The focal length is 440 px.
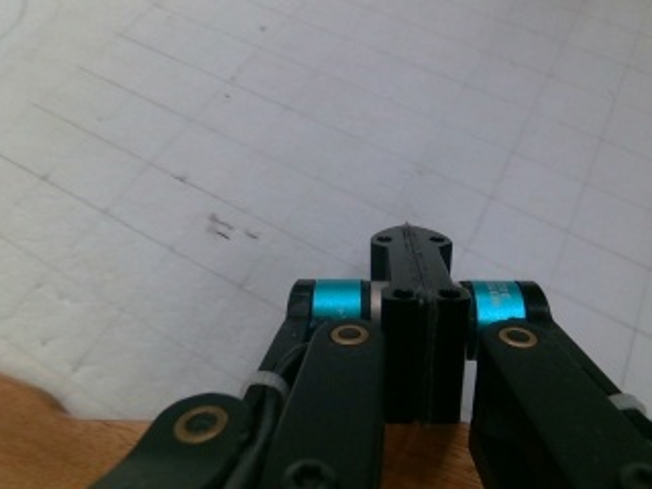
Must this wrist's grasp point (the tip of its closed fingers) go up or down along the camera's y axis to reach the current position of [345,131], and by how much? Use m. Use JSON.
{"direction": "up", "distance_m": 0.044}

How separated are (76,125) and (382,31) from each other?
0.358 ft

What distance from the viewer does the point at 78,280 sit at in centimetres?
12.2

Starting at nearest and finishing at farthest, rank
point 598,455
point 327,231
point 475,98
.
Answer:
point 598,455 → point 327,231 → point 475,98

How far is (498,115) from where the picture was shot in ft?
0.469

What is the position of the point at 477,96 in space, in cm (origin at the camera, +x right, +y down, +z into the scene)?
(5.2, -5.1, 14.7)

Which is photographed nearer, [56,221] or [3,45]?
[56,221]

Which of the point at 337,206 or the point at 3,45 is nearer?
the point at 337,206

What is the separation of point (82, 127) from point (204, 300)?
0.245ft

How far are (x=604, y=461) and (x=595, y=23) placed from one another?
7.11 inches

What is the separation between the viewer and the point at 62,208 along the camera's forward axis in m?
0.133

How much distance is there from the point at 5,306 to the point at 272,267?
68 millimetres

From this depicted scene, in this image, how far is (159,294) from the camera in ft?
0.392

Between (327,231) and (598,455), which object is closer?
(598,455)

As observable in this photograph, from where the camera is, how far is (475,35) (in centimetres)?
16.1

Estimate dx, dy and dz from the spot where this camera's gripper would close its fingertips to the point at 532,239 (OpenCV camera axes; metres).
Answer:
(0.040, -0.009, 0.010)

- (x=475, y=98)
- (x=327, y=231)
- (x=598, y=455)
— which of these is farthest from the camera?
(x=475, y=98)

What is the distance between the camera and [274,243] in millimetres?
125

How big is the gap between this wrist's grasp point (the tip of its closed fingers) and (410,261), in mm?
30

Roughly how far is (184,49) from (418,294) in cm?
13.6

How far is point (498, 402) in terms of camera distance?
58 mm

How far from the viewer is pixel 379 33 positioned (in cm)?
16.3

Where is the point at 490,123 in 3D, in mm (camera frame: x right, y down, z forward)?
(54, -40, 141)

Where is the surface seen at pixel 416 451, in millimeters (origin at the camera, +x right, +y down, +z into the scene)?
(19, 42, 89)

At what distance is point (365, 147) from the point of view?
5.46 inches

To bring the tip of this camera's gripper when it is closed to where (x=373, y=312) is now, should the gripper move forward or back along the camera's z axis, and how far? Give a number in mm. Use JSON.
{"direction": "back", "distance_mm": 37}
